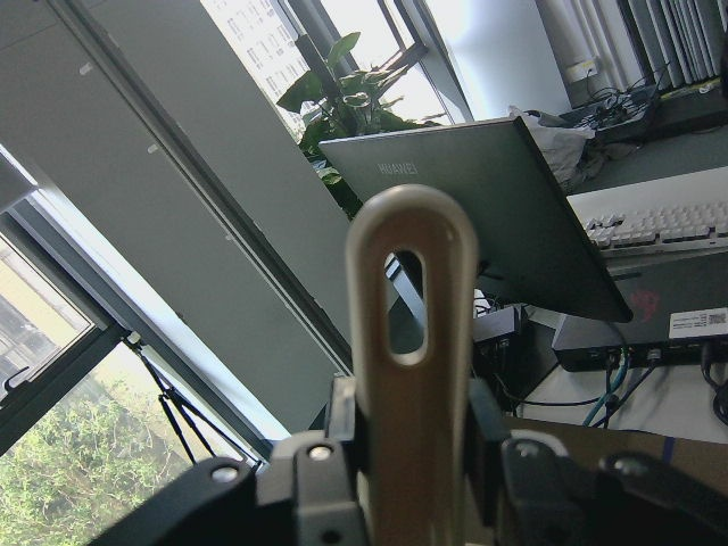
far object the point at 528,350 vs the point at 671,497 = The point at 528,350
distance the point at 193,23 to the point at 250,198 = 0.66 meters
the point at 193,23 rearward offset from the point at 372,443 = 1.80 meters
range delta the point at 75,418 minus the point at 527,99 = -1.43 meters
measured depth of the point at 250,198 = 2.04 meters
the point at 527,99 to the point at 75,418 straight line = 2.95 meters
